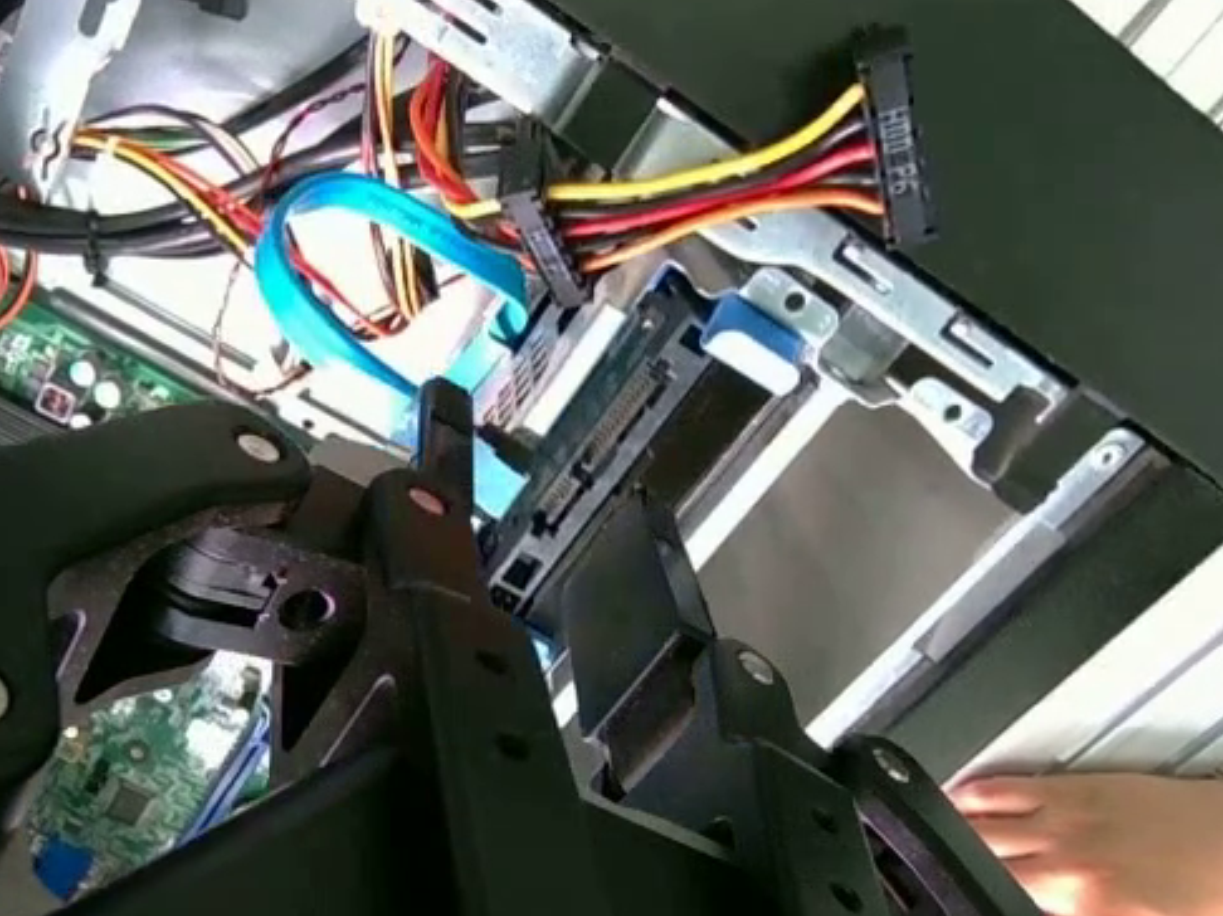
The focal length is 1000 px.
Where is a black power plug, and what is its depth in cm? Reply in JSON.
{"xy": [887, 139], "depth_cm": 11.9}
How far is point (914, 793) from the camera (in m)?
0.119
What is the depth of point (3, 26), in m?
0.231
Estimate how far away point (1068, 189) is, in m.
0.136
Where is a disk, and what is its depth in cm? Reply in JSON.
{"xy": [585, 444], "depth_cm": 18.4}
